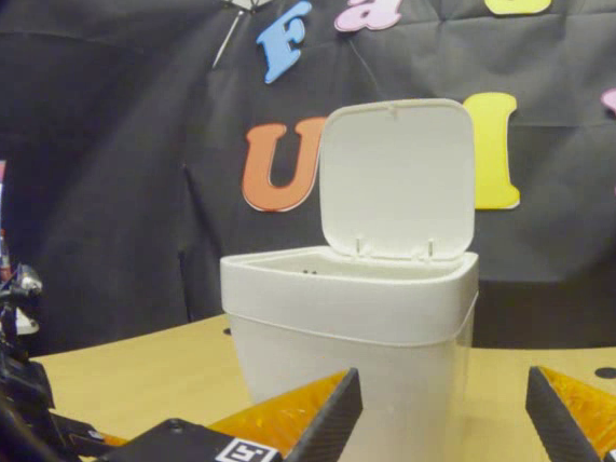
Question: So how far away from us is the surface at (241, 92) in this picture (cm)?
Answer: 114.6 cm

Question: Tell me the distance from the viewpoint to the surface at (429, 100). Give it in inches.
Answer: 13.9 in

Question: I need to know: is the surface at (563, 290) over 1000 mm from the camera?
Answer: no

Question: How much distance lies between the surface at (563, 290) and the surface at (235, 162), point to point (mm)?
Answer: 1006 mm

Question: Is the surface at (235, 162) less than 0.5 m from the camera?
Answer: no

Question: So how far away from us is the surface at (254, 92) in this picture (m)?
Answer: 1.105 m

